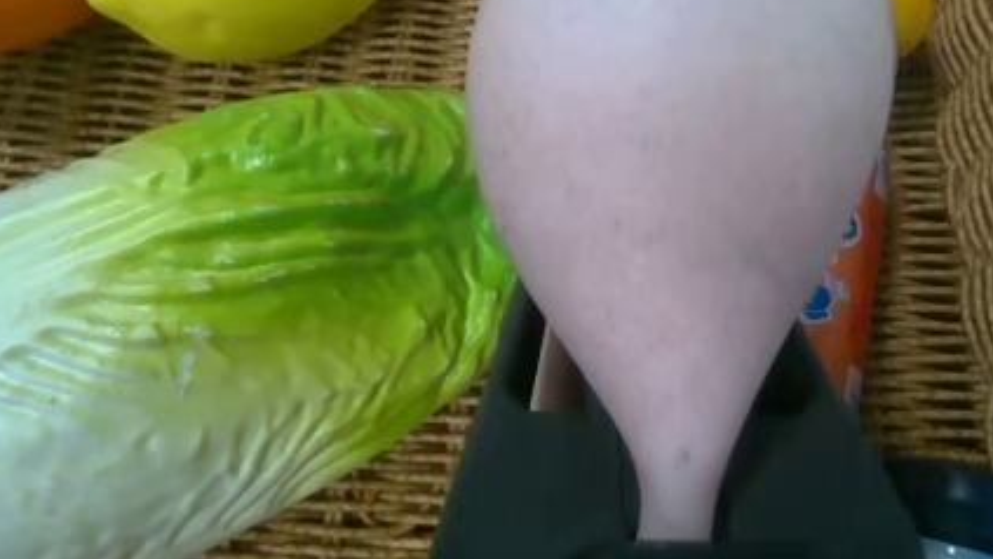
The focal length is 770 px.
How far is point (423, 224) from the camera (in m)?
0.17
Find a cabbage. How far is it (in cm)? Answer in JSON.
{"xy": [151, 341], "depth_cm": 14.5}
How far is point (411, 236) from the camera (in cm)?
17.1
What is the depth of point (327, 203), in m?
0.16
